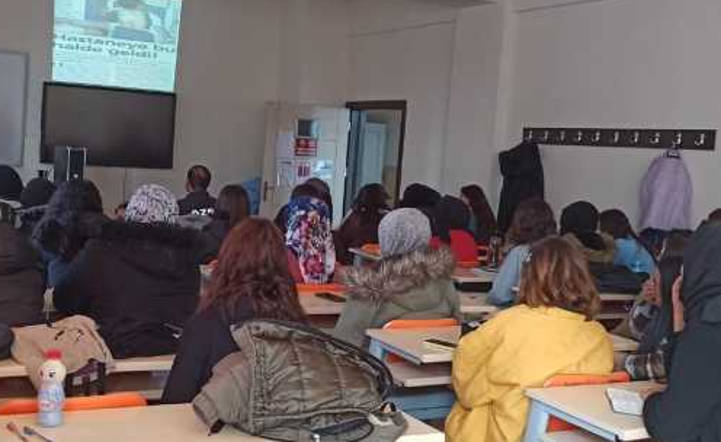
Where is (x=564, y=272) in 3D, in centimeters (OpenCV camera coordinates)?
(68, 17, 295)

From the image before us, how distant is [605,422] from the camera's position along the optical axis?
253cm

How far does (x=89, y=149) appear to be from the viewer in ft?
29.3

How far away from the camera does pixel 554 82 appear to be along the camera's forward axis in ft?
24.6

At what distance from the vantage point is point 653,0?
260 inches

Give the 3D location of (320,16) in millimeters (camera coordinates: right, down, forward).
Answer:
(-459, -2340, 10079)

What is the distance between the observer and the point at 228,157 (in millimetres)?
10100

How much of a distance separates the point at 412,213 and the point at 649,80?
3.64 m

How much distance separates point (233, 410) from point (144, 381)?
1.42 metres

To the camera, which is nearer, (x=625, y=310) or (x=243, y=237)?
(x=243, y=237)

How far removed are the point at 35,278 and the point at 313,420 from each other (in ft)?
4.95

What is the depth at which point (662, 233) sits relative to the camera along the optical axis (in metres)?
6.36

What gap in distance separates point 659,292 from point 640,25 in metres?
3.49

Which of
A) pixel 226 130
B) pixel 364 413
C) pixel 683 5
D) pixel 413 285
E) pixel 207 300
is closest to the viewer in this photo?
pixel 364 413

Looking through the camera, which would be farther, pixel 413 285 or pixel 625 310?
pixel 625 310

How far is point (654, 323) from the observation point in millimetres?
3381

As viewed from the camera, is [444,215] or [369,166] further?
[369,166]

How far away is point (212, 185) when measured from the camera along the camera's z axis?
10.0 metres

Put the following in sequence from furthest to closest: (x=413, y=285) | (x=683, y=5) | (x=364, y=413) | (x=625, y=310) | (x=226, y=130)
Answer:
(x=226, y=130), (x=683, y=5), (x=625, y=310), (x=413, y=285), (x=364, y=413)

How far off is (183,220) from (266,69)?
4.92 metres

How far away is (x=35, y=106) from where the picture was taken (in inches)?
352

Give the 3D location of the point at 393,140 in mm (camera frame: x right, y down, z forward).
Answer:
(385, -951, 10394)

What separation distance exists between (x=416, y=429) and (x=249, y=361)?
554 millimetres
